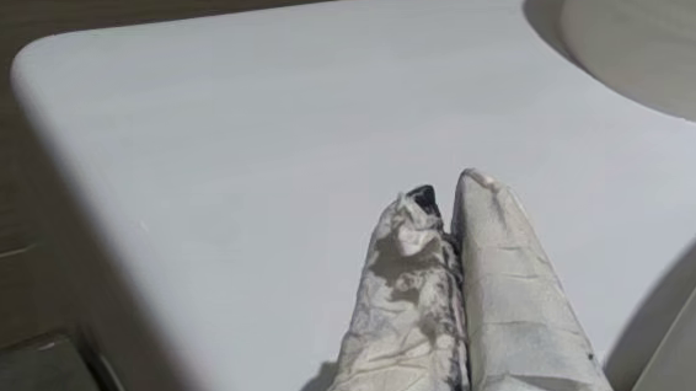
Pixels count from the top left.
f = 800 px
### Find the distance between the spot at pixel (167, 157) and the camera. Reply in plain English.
The scene depth at the spot at pixel (167, 157) is 20.8 centimeters.

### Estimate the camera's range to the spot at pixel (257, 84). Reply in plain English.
In this image, the depth of the spot at pixel (257, 84) is roughly 24.4 centimeters.

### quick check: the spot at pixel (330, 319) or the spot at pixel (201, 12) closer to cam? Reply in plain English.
Looking at the spot at pixel (330, 319) and the spot at pixel (201, 12), what sits nearer the lens is the spot at pixel (330, 319).

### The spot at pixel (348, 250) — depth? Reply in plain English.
The camera is separated from the spot at pixel (348, 250) by 19.0 centimeters.

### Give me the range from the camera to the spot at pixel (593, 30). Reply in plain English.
The spot at pixel (593, 30) lies at roughly 29.1 centimeters from the camera.

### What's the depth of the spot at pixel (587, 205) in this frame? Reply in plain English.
The camera's distance to the spot at pixel (587, 205) comes out to 22.4 centimeters.

